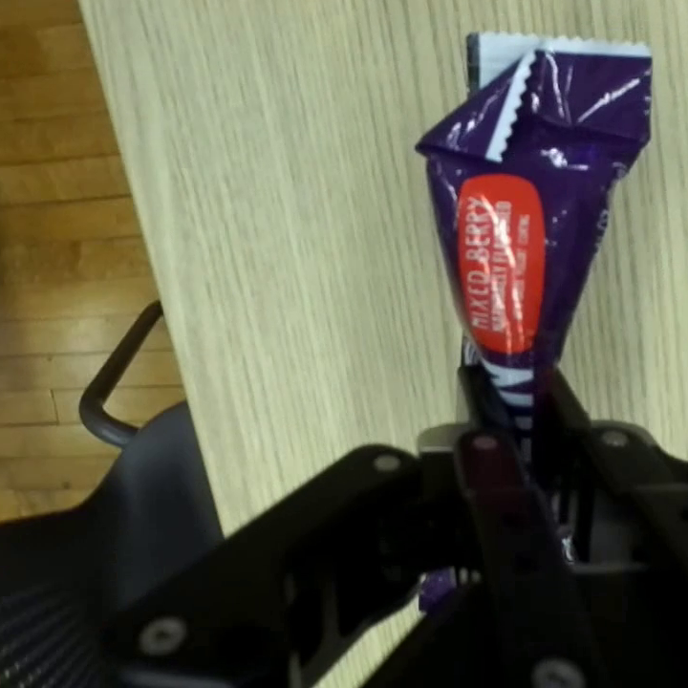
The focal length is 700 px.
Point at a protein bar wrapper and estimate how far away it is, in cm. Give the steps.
Location: (532, 151)
Opposite edges: (429, 186), (595, 252)
Span in the image = sqrt((595 - 429)^2 + (252 - 186)^2) = 179 px
Real span: about 3.6 cm
Distance = focal length * real span / span in the image = 700 * 3.6 / 179 = 14.1 cm
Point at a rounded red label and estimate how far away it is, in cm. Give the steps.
Location: (503, 247)
Opposite edges: (499, 174), (504, 352)
Span in the image = sqrt((504 - 499)^2 + (352 - 174)^2) = 178 px
Real span: about 3.6 cm
Distance = focal length * real span / span in the image = 700 * 3.6 / 178 = 14.2 cm
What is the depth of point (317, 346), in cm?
24.6
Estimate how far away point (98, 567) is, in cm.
57.6
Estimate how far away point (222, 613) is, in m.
0.086
